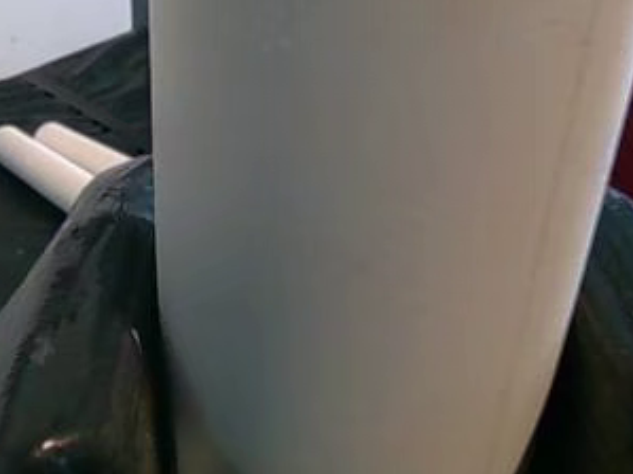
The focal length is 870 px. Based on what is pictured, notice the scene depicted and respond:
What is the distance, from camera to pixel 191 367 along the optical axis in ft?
0.215

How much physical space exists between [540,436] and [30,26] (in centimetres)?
76.0

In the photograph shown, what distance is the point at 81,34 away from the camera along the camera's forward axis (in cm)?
79.2

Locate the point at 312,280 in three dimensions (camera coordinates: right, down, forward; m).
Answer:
(0.000, 0.003, 0.057)

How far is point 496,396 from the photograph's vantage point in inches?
2.48

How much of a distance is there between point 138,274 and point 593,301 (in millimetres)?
34

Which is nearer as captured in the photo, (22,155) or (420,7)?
(420,7)

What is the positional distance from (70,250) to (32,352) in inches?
0.46

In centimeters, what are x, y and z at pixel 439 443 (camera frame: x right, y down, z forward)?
(0.9, 1.4, 6.3)

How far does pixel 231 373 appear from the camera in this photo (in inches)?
2.46

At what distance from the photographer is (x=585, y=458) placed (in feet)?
0.212

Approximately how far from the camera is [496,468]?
0.067 m

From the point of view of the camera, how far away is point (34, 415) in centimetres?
5.6

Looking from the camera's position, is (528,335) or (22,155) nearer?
(528,335)

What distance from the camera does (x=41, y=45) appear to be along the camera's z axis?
2.503 feet

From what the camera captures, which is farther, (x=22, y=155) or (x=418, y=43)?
(x=22, y=155)

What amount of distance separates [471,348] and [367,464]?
0.46 inches

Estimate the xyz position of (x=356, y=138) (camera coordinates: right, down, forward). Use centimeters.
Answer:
(0.3, -0.6, 5.4)

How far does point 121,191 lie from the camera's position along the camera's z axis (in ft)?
0.251
